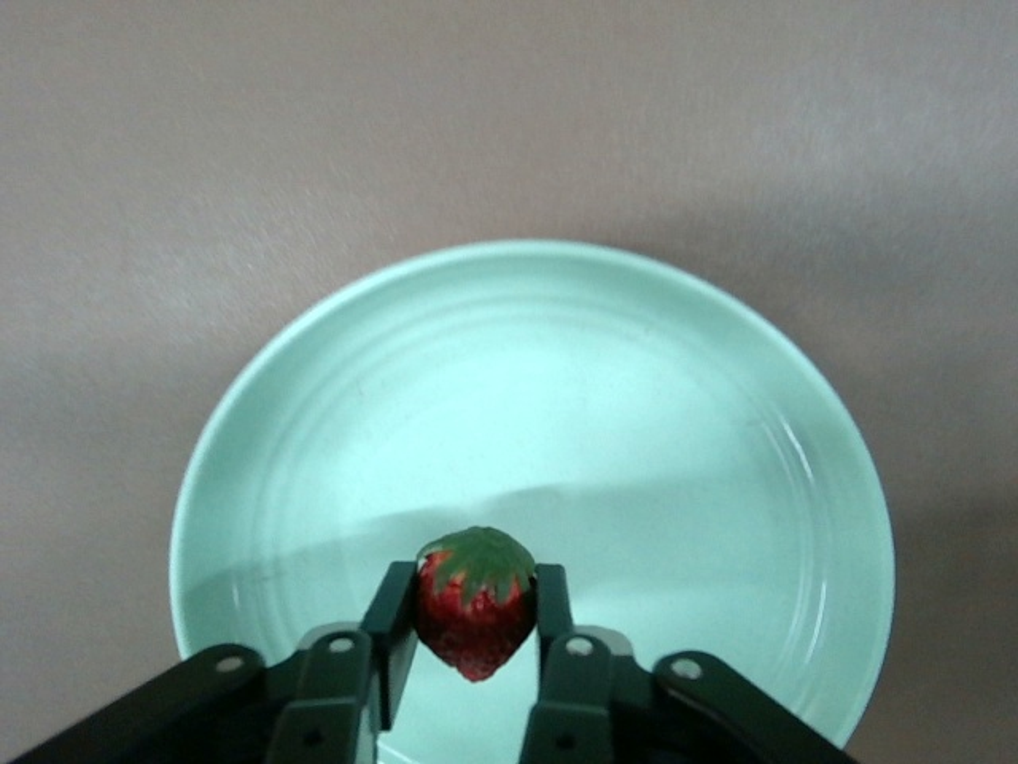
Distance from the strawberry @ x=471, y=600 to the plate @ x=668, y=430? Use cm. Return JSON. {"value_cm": 7.6}
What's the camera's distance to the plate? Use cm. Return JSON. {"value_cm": 17.9}
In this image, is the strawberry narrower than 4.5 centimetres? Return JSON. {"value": true}
